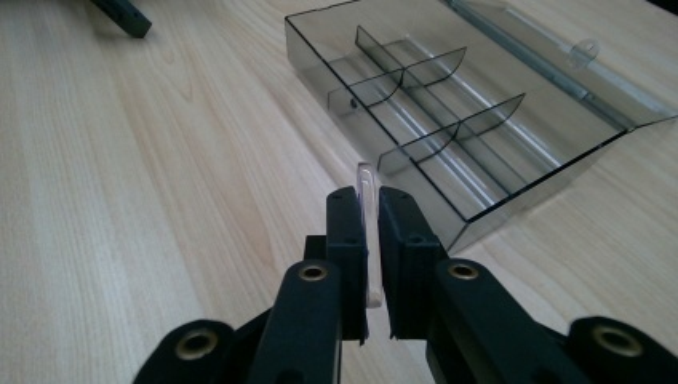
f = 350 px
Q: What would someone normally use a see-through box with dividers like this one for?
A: It is normally used for storing and sorting small items.
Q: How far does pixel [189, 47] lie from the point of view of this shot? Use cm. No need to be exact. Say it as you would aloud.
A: Twenty-eight centimetres
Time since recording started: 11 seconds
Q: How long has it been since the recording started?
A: It has been 11 seconds since the recording started.
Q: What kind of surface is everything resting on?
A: A light wood-grain tabletop
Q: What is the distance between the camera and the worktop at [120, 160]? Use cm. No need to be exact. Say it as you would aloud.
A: Twenty-one centimetres
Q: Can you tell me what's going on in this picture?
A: A black robotic gripper is holding a thin, translucent piece in front of an open, clear grey plastic box with dividers on a light wooden surface.
